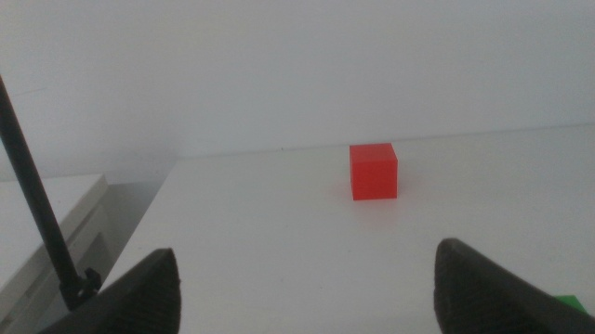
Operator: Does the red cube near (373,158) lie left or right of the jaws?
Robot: Right.
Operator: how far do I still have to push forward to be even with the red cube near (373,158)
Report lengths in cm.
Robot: 37.5 centimeters.
